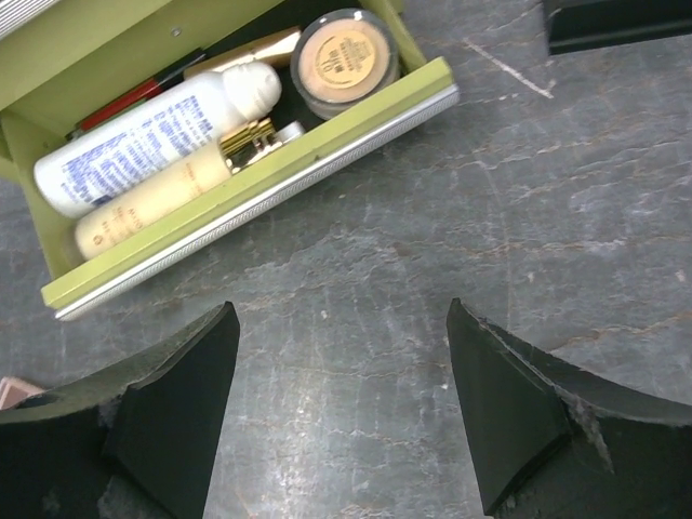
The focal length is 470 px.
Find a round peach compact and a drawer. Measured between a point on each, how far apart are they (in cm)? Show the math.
Round peach compact: pixel (344, 58), depth ≈ 26.8 cm
Drawer: pixel (0, 143), depth ≈ 28.0 cm
Difference across the image ≈ 21.3 cm
Depth difference = 28.0 - 26.8 = 1.2 cm
Straight-line distance = sqrt(difference across the image^2 + depth difference^2) = sqrt(21.3^2 + 1.2^2) = 21.3 cm
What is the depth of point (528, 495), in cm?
8.4
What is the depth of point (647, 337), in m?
0.234
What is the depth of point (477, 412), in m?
0.115
